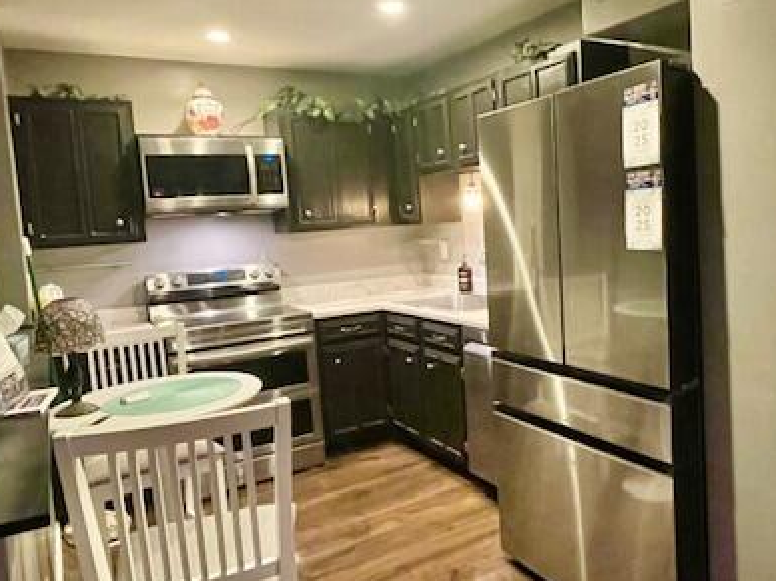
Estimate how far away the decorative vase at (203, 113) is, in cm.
358.8
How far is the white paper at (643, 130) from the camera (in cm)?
163.8
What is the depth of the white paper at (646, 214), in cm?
165.0
